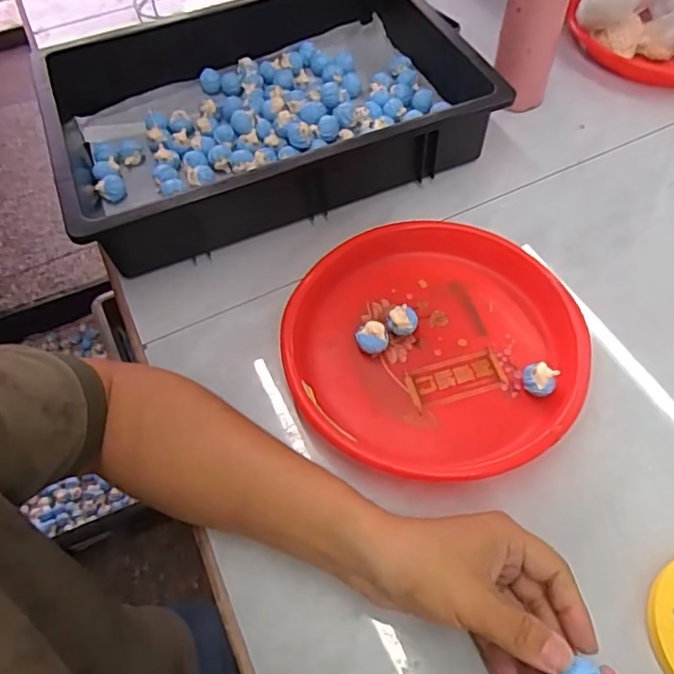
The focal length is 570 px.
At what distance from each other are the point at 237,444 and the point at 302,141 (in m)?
0.359

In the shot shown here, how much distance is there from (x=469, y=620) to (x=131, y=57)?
67.4 centimetres

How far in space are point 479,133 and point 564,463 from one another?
1.147 feet

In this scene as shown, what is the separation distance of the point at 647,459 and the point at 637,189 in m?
0.308

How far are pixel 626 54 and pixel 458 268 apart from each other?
40.6 centimetres

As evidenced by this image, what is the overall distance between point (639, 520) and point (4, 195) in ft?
5.970

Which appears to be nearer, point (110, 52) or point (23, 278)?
point (110, 52)

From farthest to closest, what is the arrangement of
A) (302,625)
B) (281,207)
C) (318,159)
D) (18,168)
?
(18,168), (281,207), (318,159), (302,625)

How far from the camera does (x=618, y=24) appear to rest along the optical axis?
0.685 m

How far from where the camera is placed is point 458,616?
34.0cm

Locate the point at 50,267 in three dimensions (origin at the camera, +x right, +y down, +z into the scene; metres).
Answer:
(-0.755, -0.192, 1.536)

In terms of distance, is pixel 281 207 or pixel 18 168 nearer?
pixel 281 207

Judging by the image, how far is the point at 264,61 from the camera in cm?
70.8

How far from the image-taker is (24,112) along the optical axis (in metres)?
1.870

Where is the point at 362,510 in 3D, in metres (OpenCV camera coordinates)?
(0.017, 0.110, 0.377)

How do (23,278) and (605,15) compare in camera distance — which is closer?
(605,15)

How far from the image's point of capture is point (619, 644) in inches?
15.40

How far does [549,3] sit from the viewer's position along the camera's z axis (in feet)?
1.840

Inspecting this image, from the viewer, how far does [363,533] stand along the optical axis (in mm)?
363

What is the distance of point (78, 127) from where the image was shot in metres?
0.668

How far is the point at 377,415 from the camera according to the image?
482 mm

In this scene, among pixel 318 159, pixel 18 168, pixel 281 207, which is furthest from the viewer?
pixel 18 168

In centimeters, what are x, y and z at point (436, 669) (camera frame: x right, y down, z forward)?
(6.8, 22.5, 40.4)
